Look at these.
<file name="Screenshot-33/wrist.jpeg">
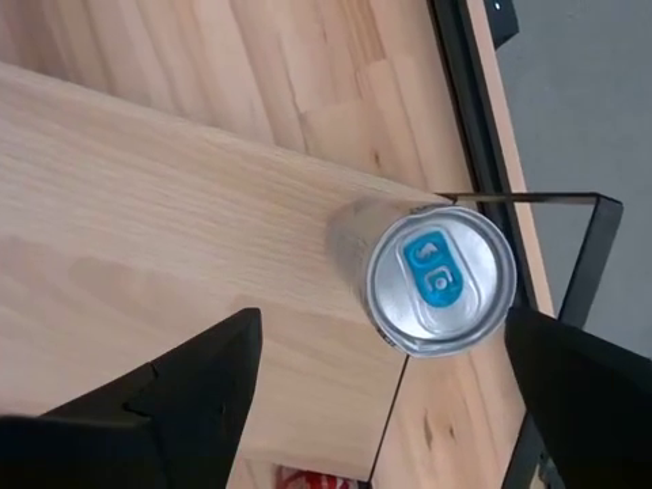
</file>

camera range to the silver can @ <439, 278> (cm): 14.7
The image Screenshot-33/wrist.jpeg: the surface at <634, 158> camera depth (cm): 123.5
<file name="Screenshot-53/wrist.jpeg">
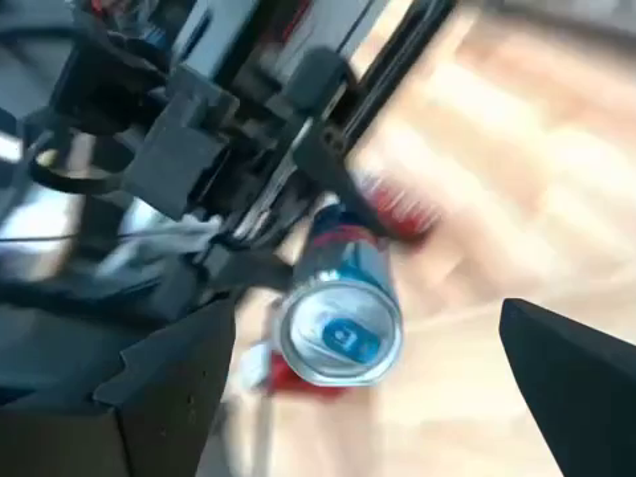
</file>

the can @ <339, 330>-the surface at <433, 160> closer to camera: can @ <339, 330>
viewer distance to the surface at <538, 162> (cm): 44.3
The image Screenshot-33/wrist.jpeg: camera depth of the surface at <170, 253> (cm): 27.4
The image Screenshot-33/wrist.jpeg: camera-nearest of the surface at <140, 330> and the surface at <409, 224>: surface at <409, 224>
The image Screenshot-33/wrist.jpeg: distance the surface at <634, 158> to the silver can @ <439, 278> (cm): 141.2
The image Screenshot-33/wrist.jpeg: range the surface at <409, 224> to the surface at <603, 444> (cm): 9.0
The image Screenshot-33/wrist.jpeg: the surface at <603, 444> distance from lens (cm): 7.0
